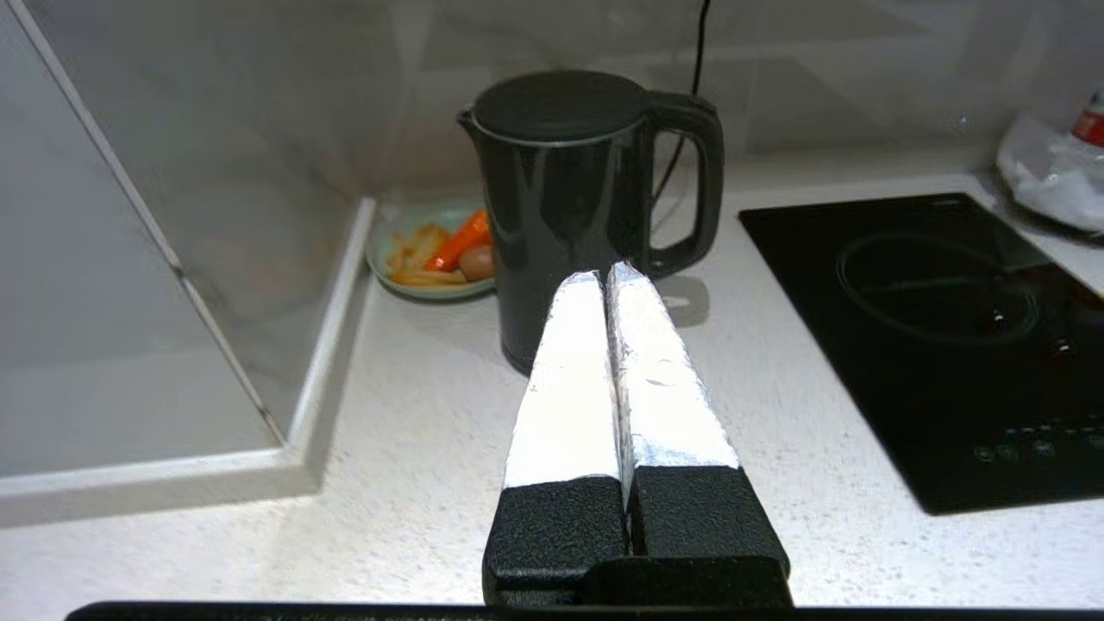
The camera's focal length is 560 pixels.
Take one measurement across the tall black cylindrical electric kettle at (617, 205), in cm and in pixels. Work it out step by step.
Actual size ≈ 18.3 cm
Edges: (492, 230), (722, 185)
Size in the image = √((722 − 492)² + (230 − 185)²) = 234 px
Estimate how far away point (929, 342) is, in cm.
53.5
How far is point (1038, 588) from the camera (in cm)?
37.2
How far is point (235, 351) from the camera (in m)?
0.375
